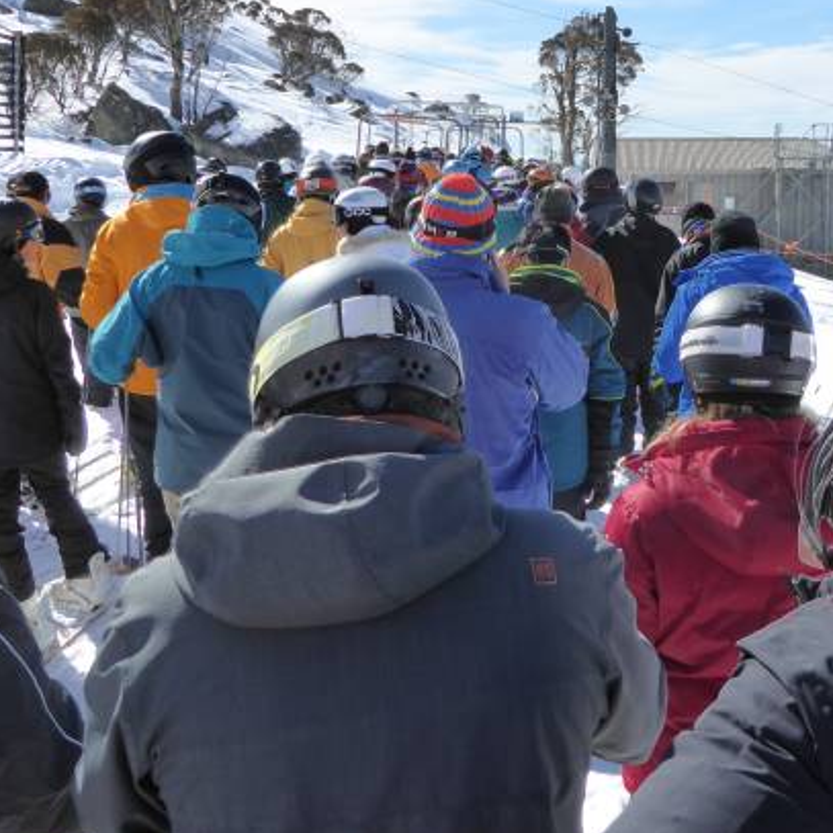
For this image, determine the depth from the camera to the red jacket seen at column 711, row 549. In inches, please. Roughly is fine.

94 inches.

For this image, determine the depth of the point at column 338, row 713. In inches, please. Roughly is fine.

60 inches.

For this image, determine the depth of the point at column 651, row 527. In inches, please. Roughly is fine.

95 inches.

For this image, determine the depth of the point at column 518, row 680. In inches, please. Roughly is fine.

61 inches.

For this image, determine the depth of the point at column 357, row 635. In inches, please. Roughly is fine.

60 inches.

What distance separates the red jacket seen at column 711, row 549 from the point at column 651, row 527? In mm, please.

Close to 122 millimetres.

